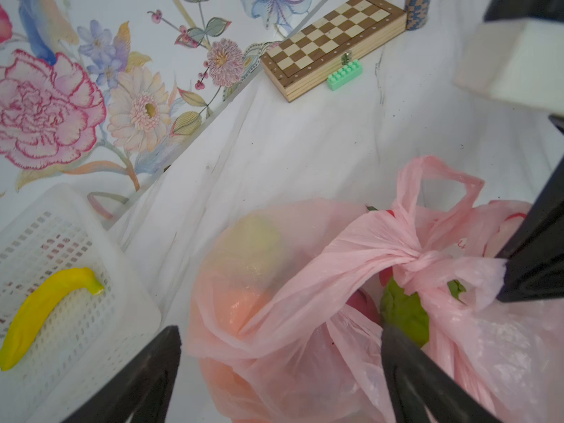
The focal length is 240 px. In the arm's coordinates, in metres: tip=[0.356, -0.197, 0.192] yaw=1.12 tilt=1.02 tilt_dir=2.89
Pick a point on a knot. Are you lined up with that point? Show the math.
Knot: pixel (418, 260)
Where the gripper would land if lowered straight down: (335, 346)
Offset right in the picture ≈ 0.068 m
Offset up in the picture ≈ 0.039 m
Picture right, in the arm's axes = (cos(yaw), sin(yaw)) = (cos(1.12), sin(1.12)) = (0.436, 0.900)
Picture up, in the arm's axes = (-sin(yaw), cos(yaw)) = (-0.900, 0.436)
Move = offset right * picture right + offset up * picture up = 0.068 * (0.436, 0.900) + 0.039 * (-0.900, 0.436) = (-0.005, 0.078) m
Target = tip + move = (0.356, -0.197) + (-0.005, 0.078) = (0.351, -0.119) m
Distance to move = sqrt((-0.005)^2 + 0.078^2) = 0.078 m
Lined up (within 0.02 m)? 0.078 >= 0.02, so no
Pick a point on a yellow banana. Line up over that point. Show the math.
Yellow banana: pixel (44, 311)
Where the gripper would land if lowered straight down: (335, 346)
Offset right in the picture ≈ -0.415 m
Offset up in the picture ≈ 0.045 m
Picture right, in the arm's axes = (cos(yaw), sin(yaw)) = (cos(1.12), sin(1.12)) = (0.436, 0.900)
Picture up, in the arm's axes = (-sin(yaw), cos(yaw)) = (-0.900, 0.436)
Move = offset right * picture right + offset up * picture up = -0.415 * (0.436, 0.900) + 0.045 * (-0.900, 0.436) = (-0.221, -0.354) m
Target = tip + move = (0.356, -0.197) + (-0.221, -0.354) = (0.135, -0.551) m
Distance to move = sqrt((-0.221)^2 + (-0.354)^2) = 0.417 m
Lined up before the move (within 0.02 m)? 0.417 >= 0.02, so no
